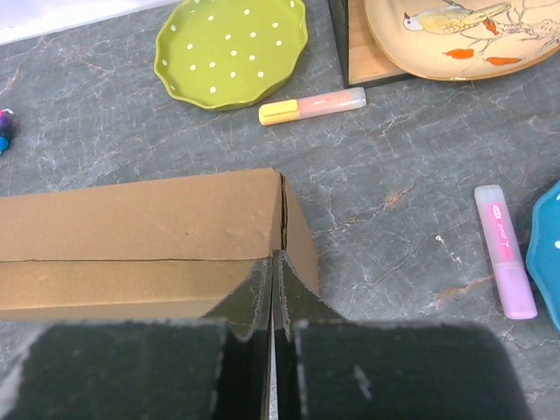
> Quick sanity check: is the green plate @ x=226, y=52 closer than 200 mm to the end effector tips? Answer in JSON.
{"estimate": false}
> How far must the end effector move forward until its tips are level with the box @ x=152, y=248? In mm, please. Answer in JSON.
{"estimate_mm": 12}
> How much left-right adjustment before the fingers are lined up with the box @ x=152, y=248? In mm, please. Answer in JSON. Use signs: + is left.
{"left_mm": 58}
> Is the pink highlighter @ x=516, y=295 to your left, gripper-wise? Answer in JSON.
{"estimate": false}
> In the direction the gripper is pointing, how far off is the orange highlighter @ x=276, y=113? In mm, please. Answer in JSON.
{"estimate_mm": 244}
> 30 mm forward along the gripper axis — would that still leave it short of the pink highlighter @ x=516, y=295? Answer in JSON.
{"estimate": true}
